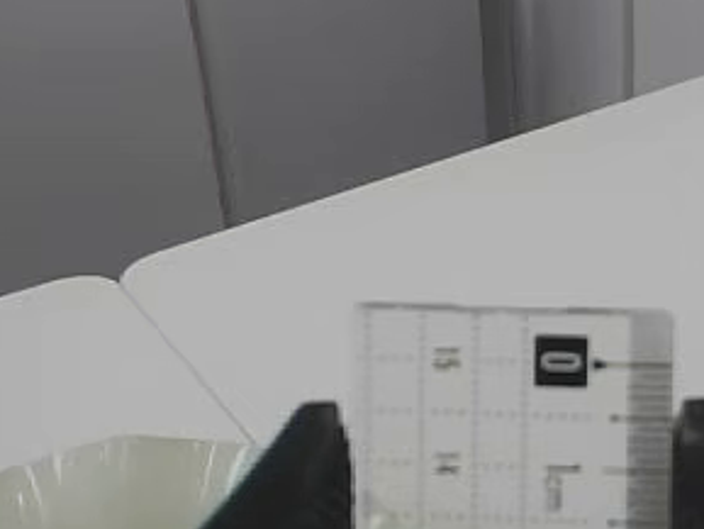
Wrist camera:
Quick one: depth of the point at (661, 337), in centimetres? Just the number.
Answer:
11.3
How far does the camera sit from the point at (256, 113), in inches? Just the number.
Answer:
47.8
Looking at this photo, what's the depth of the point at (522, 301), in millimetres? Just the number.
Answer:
633
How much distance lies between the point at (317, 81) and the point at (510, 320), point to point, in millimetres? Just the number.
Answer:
1146
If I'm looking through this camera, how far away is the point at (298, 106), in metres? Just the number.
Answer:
1.242
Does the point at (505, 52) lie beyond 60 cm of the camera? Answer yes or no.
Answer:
Yes
